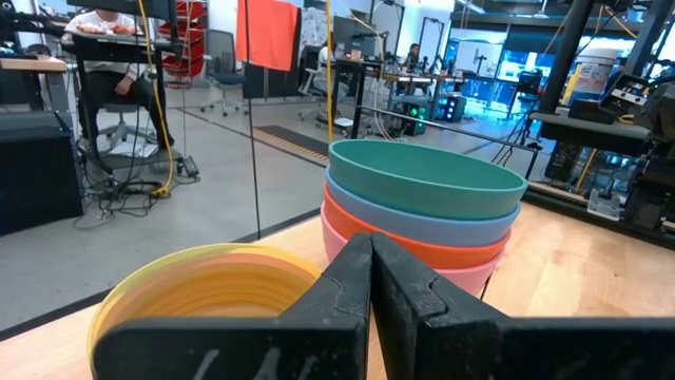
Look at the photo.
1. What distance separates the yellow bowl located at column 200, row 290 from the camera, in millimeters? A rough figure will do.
218 mm
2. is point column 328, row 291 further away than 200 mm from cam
no
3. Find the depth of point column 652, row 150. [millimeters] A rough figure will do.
577 mm
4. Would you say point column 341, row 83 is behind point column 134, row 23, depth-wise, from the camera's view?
yes
